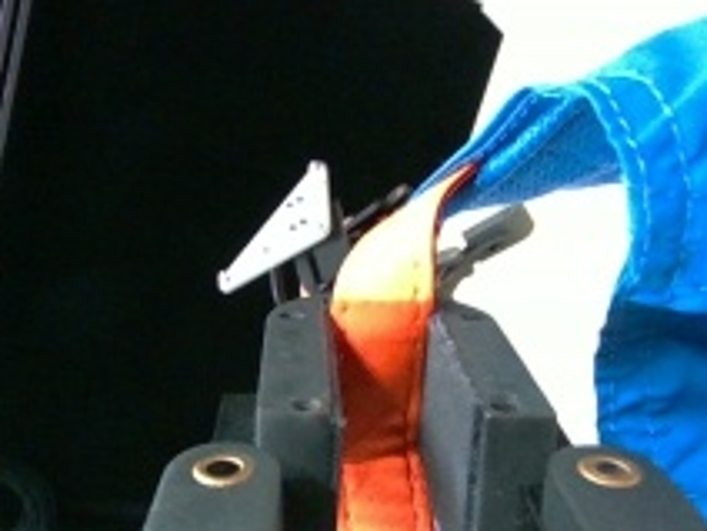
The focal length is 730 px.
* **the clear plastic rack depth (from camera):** Not in view.
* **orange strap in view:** Yes.
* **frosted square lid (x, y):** No frosted square lid visible.
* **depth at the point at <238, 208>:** 128 centimeters.
